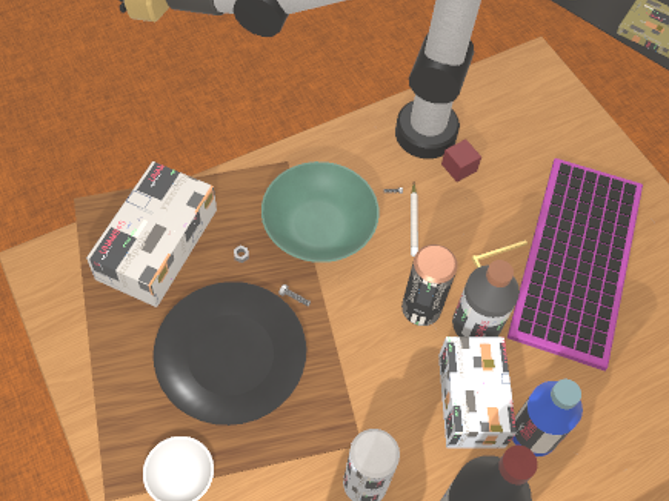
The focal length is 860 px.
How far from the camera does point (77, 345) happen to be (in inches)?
43.78

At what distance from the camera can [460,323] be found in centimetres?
111.8

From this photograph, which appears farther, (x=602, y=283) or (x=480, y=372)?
(x=602, y=283)

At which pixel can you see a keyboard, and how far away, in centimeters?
[577, 265], 119.0 centimeters

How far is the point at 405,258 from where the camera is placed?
1.197 metres

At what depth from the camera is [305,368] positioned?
1.112 meters

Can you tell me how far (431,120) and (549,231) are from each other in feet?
0.743

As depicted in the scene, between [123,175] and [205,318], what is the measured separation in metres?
1.107

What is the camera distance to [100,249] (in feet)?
3.631

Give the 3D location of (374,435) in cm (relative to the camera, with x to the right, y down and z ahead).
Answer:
(4.3, 19.8, 93.8)

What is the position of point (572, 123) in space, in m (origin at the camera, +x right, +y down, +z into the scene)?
(0.365, -0.194, 1.325)

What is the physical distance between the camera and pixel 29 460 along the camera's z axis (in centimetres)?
179.5

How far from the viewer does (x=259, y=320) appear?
3.721 feet

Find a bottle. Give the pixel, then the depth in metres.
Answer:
(486, 300), 1.043 metres

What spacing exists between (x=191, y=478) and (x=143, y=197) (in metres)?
0.370

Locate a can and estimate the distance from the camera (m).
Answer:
[428, 285], 1.043 m

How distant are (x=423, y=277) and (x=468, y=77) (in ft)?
1.500

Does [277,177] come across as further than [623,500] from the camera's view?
Yes

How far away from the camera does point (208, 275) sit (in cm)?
116.8
